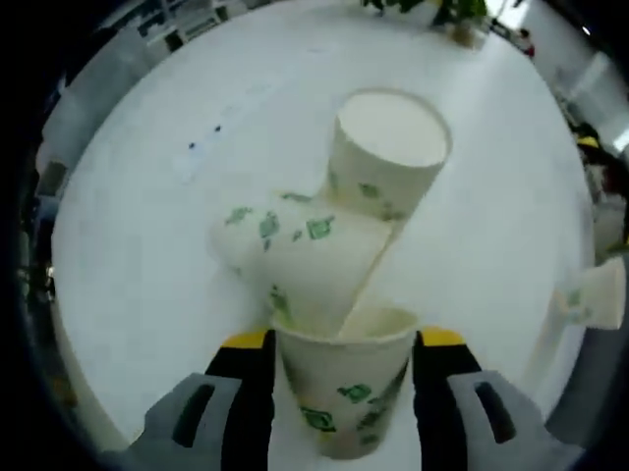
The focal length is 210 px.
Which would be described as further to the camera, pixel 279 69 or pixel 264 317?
pixel 279 69

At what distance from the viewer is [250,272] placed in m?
0.092

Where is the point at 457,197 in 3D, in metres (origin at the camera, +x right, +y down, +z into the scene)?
(0.107, -0.038, 0.160)

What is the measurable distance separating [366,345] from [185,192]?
0.195 meters

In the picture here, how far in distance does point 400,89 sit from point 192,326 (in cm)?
32.4

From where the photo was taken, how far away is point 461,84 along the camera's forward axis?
0.698 ft

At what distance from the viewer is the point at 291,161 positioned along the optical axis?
0.539ft

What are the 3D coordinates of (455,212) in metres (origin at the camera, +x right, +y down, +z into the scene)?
(0.102, -0.024, 0.156)

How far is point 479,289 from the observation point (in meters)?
0.140

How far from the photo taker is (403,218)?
109 mm

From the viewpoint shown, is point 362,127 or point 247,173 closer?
point 362,127

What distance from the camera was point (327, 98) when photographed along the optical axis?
186 millimetres

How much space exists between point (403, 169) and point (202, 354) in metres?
0.183

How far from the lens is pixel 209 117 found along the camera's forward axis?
7.16 inches

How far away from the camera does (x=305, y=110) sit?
0.181 m

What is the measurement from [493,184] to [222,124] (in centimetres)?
29.5
